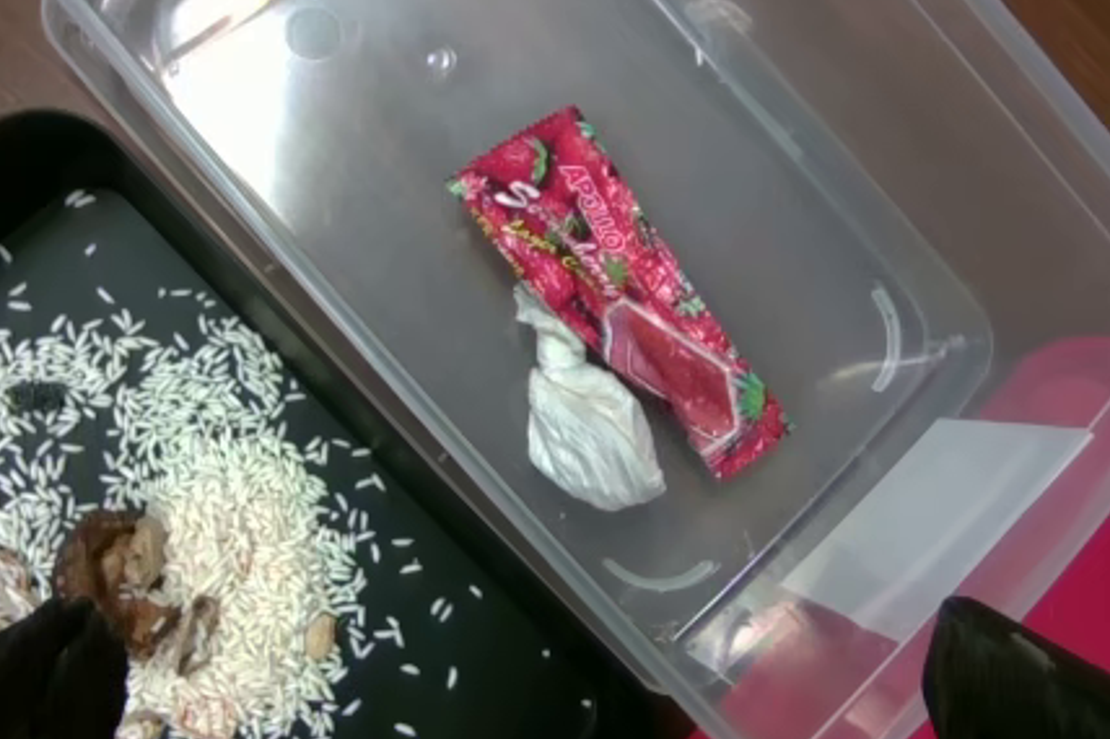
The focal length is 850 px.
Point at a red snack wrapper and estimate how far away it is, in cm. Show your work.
Position in the image: (543, 190)
Edges: (506, 141), (759, 454)
Span in the image = sqrt((759 - 506)**2 + (454 - 141)**2) = 402 px
True span ~ 13.4 cm
Distance from the camera = focal length * true span / span in the image = 850 * 13.4 / 402 = 28.3 cm
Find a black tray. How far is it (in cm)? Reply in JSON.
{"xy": [543, 716], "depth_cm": 27.7}
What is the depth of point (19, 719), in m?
0.078
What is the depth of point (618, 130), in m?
0.308
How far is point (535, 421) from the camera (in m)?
0.270
